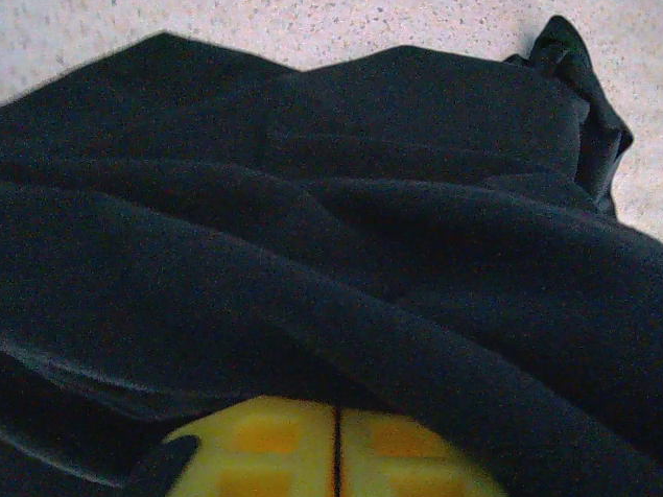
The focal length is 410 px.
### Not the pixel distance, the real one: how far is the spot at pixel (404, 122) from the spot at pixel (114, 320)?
20.2 cm

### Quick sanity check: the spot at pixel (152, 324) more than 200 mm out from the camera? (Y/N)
N

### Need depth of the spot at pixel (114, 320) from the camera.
8.8 cm

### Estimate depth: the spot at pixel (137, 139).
17.7 cm

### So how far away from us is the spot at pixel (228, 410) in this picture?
7.2 cm

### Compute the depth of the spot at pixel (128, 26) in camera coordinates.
22.5 cm

